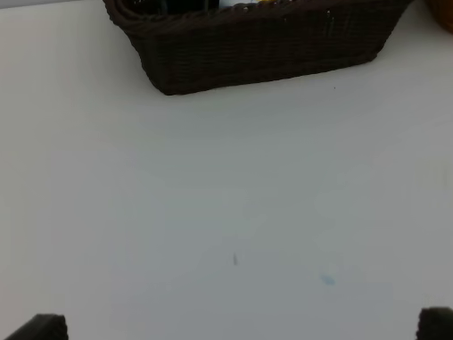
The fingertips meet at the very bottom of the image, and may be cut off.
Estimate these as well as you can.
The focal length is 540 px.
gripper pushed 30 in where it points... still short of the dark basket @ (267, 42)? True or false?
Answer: false
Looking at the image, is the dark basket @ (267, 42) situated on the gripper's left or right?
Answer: right
